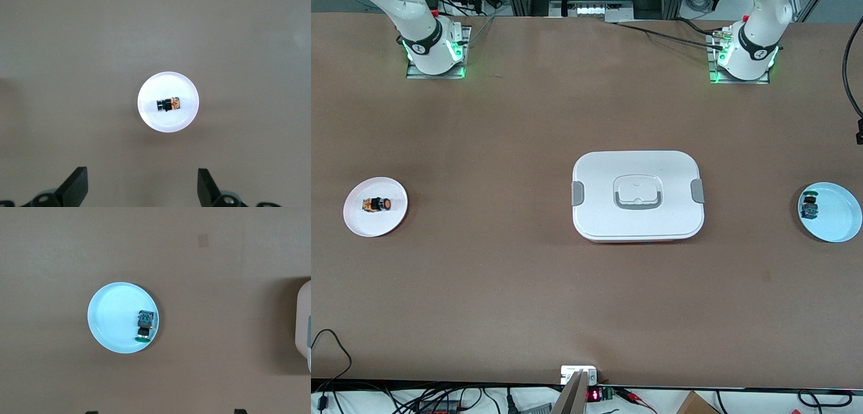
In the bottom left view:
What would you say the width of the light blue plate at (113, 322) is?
18.9 cm.
